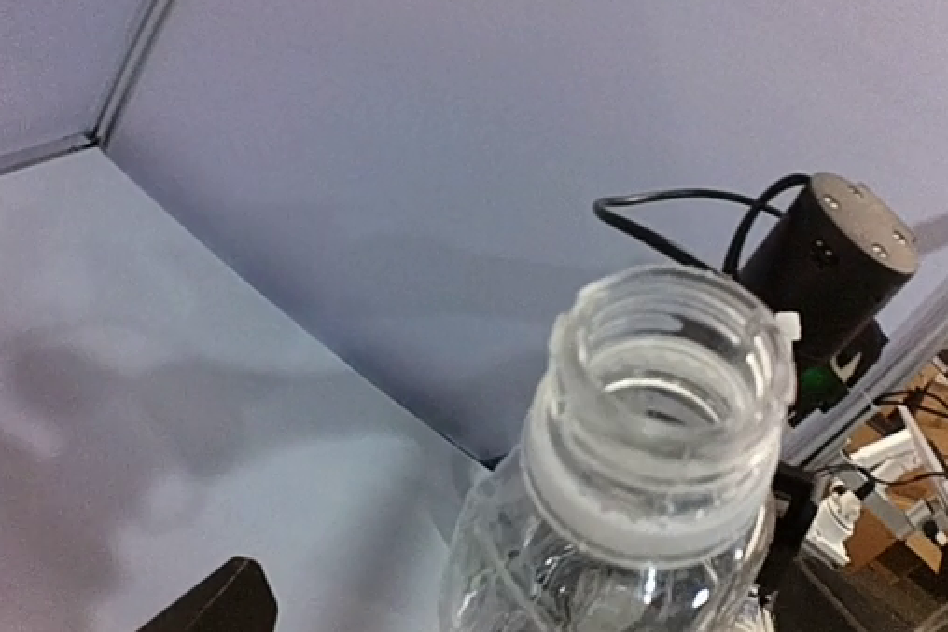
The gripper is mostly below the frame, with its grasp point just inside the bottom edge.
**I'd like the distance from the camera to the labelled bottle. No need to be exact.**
0.07 m

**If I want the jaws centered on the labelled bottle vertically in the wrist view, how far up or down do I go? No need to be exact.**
0.03 m up

